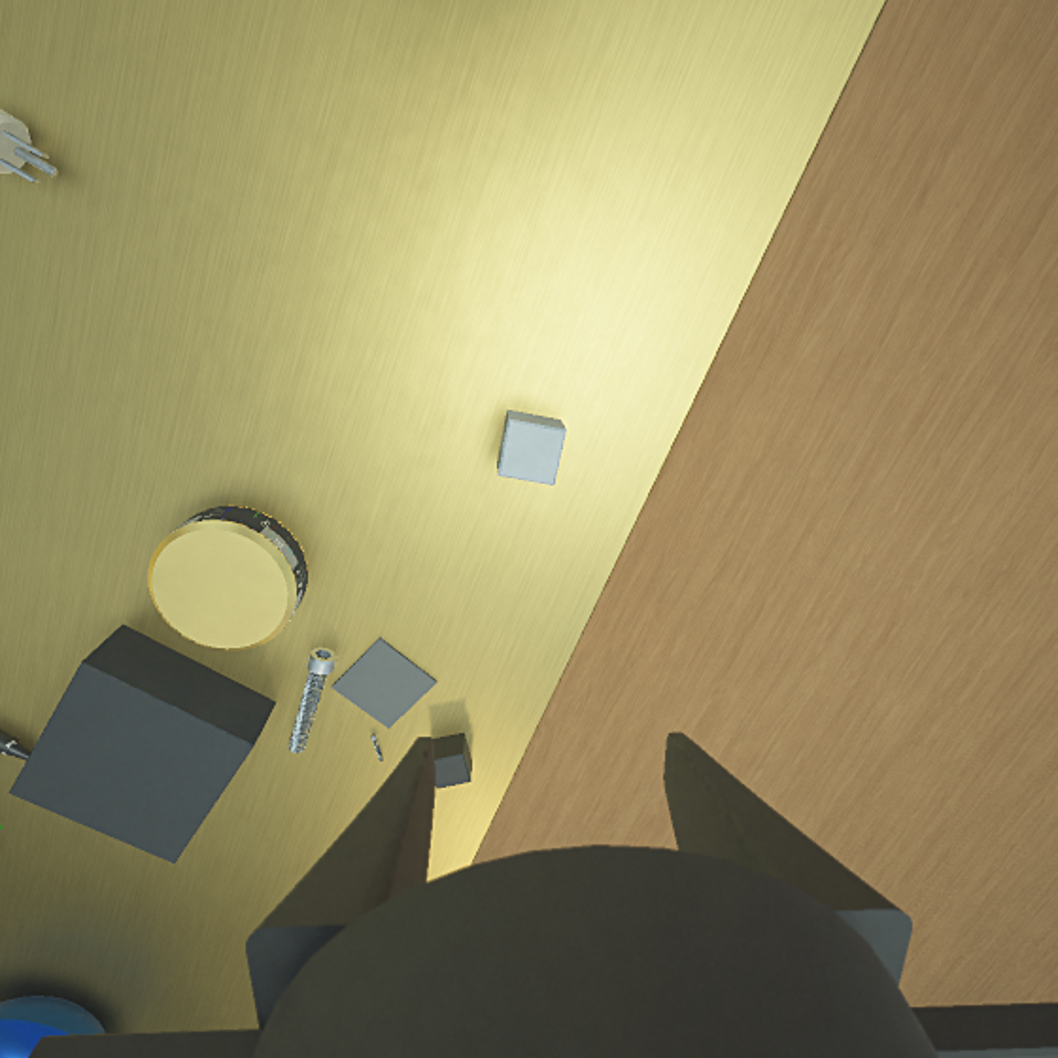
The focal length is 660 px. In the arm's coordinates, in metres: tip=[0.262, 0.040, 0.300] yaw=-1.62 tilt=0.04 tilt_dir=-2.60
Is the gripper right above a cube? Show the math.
Cube: pixel (531, 448)
Going straight down, the gripper lands at: (511, 460)
Offset right in the image: about 0.012 m
Offset up in the image: about 0.007 m
Image right, in the arm's axes = (cos(yaw), sin(yaw)) = (cos(-1.62), sin(-1.62)) = (-0.049, -0.999)
Image up, in the arm's axes = (-sin(yaw), cos(yaw)) = (0.999, -0.049)
Move = offset right * image right + offset up * image up = 0.012 * (-0.049, -0.999) + 0.007 * (0.999, -0.049) = (0.006, -0.012) m
Target = tip + move = (0.262, 0.040) + (0.006, -0.012) = (0.268, 0.028) m
Distance to move = sqrt(0.006^2 + (-0.012)^2) = 0.013 m
Lined up (within 0.02 m)? 0.013 < 0.02, so yes
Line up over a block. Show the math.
Block: pixel (452, 760)
Going straight down, the gripper lands at: (511, 460)
Offset right in the image: about -0.042 m
Offset up in the image: about -0.212 m
Image right, in the arm's axes = (cos(yaw), sin(yaw)) = (cos(-1.62), sin(-1.62)) = (-0.049, -0.999)
Image up, in the arm's axes = (-sin(yaw), cos(yaw)) = (0.999, -0.049)
Move = offset right * image right + offset up * image up = -0.042 * (-0.049, -0.999) + (-0.212) * (0.999, -0.049) = (-0.210, 0.052) m
Target = tip + move = (0.262, 0.040) + (-0.210, 0.052) = (0.052, 0.092) m
Distance to move = sqrt((-0.210)^2 + 0.052^2) = 0.216 m
Lined up before the move (within 0.02 m)? 0.216 >= 0.02, so no
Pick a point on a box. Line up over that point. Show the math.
Box: pixel (142, 743)
Going straight down, the gripper lands at: (511, 460)
Offset right in the image: about -0.228 m
Offset up in the image: about -0.172 m
Image right, in the arm's axes = (cos(yaw), sin(yaw)) = (cos(-1.62), sin(-1.62)) = (-0.049, -0.999)
Image up, in the arm's axes = (-sin(yaw), cos(yaw)) = (0.999, -0.049)
Move = offset right * image right + offset up * image up = -0.228 * (-0.049, -0.999) + (-0.172) * (0.999, -0.049) = (-0.161, 0.236) m
Target = tip + move = (0.262, 0.040) + (-0.161, 0.236) = (0.101, 0.276) m
Distance to move = sqrt((-0.161)^2 + 0.236^2) = 0.286 m
Lined up before the move (within 0.02 m)? 0.286 >= 0.02, so no
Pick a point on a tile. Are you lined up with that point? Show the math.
Tile: pixel (384, 682)
Going straight down, the gripper lands at: (511, 460)
Offset right in the image: about -0.087 m
Offset up in the image: about -0.163 m
Image right, in the arm's axes = (cos(yaw), sin(yaw)) = (cos(-1.62), sin(-1.62)) = (-0.049, -0.999)
Image up, in the arm's axes = (-sin(yaw), cos(yaw)) = (0.999, -0.049)
Move = offset right * image right + offset up * image up = -0.087 * (-0.049, -0.999) + (-0.163) * (0.999, -0.049) = (-0.159, 0.095) m
Target = tip + move = (0.262, 0.040) + (-0.159, 0.095) = (0.103, 0.135) m
Distance to move = sqrt((-0.159)^2 + 0.095^2) = 0.185 m
Lined up (within 0.02 m)? 0.185 >= 0.02, so no
